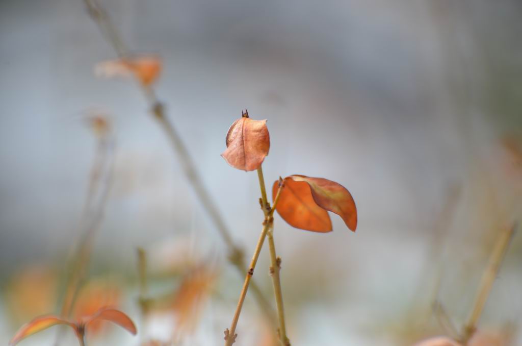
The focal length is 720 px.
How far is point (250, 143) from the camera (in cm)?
30.8
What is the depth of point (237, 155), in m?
0.306
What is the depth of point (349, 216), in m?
0.315
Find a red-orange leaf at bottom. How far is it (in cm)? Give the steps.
Position in the image: (113, 319)
Edge pixels: (93, 314), (135, 325)
Size in pixels = √((135 − 93)² + (325 − 314)²) = 43 px
Actual size ≈ 2.0 cm
Depth = focal length × actual size / size in pixels = 720 × 2.0 / 43 = 33.5 cm
